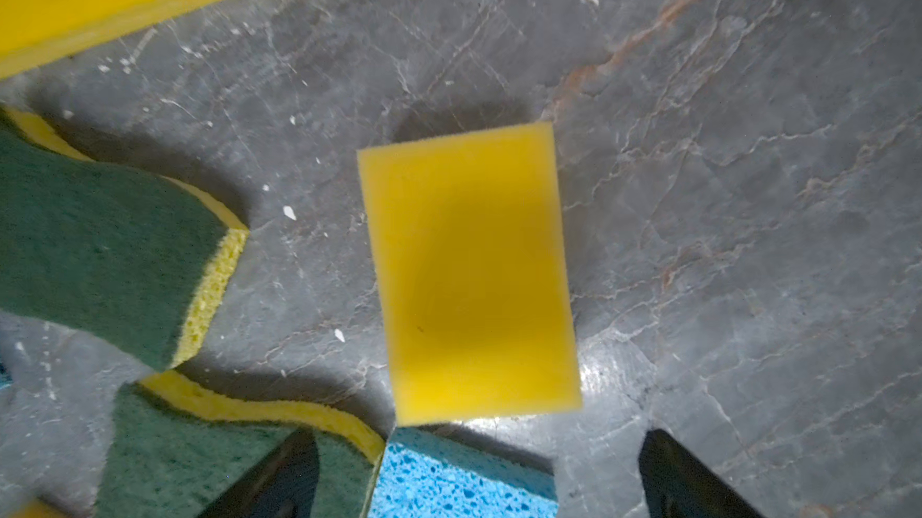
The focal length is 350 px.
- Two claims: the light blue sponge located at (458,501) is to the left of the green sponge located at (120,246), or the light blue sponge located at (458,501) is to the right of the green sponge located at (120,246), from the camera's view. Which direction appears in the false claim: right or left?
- left
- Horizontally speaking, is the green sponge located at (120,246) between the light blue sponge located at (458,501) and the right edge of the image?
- no
